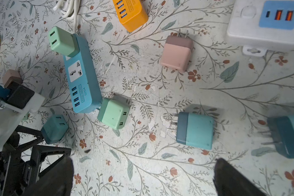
If the gripper moves 100 mm in the direction it points, is it still short of the paler green plug at (x=113, y=113), or not? Yes or no?
yes
The distance from the gripper fingertips to the blue power strip at (x=82, y=75) is what? Answer in a sentence.
The gap is 232 mm.
Is the paler green plug at (x=113, y=113) left or right of the gripper, and by how much? Tell me briefly.
About 51 mm to the left.
